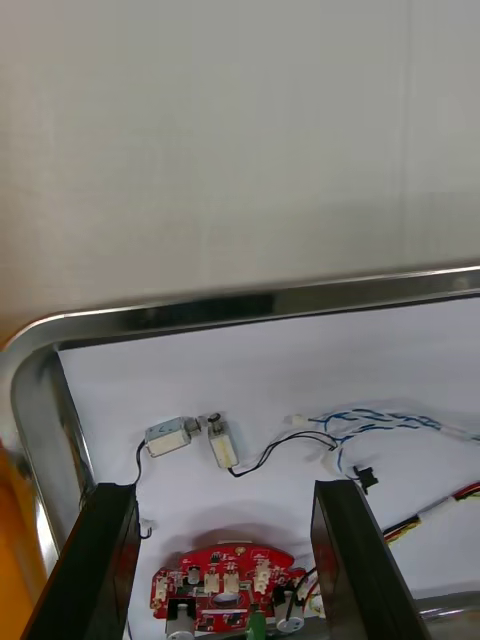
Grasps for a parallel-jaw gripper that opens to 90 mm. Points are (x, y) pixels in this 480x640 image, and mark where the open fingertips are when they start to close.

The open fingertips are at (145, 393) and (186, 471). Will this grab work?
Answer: Yes

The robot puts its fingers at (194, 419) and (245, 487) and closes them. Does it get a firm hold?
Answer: No

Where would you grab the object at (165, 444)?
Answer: [[160, 404], [186, 456]]

